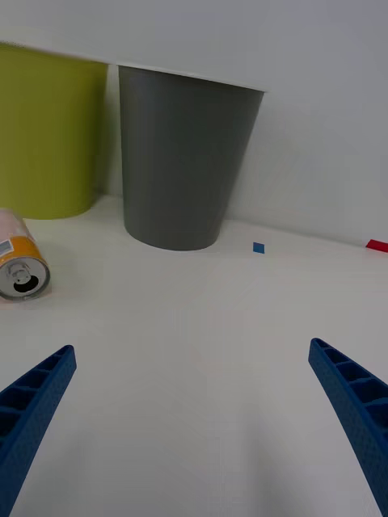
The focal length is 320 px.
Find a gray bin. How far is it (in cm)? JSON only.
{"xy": [182, 157], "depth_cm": 39.6}
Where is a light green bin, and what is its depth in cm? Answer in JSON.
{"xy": [50, 121], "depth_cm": 41.8}
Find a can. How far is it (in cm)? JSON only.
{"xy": [22, 270], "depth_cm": 30.7}
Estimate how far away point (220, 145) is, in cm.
39.8
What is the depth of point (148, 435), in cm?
22.1
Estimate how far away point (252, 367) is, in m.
0.293
